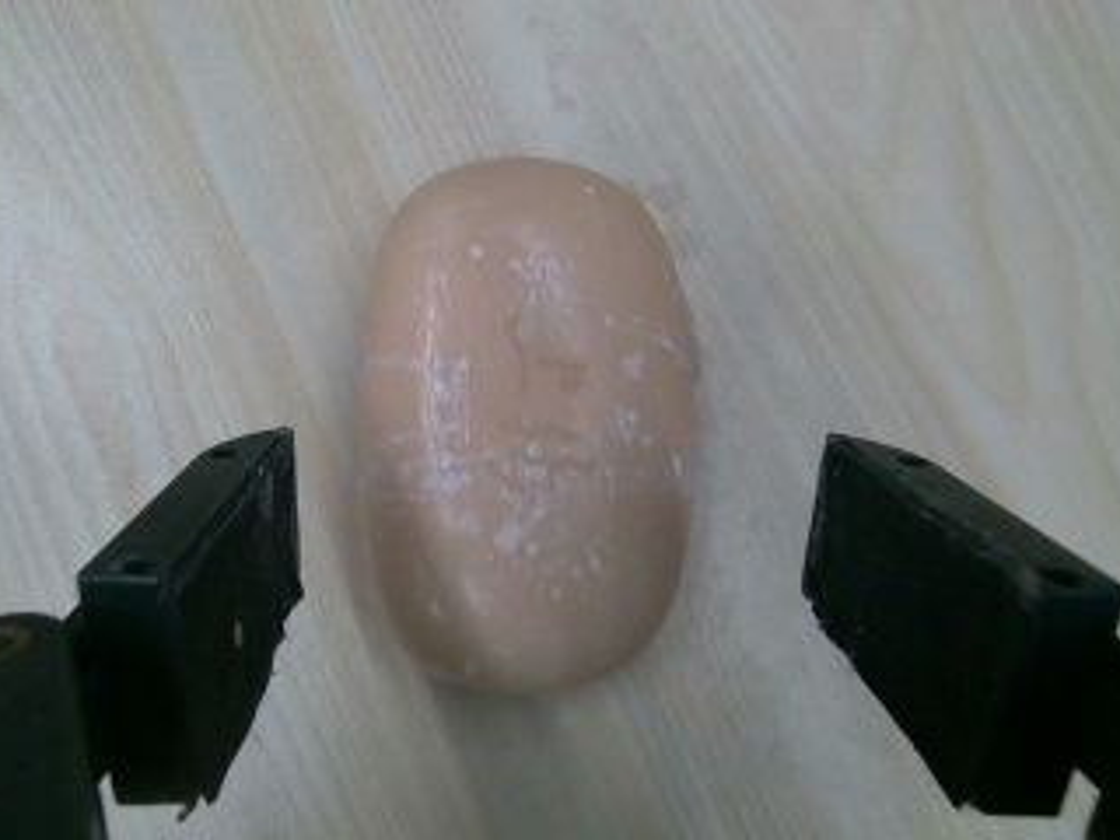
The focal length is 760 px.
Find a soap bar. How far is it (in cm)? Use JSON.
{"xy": [526, 372], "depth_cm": 12.1}
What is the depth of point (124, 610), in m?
0.063
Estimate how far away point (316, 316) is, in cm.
14.6
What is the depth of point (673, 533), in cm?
12.6
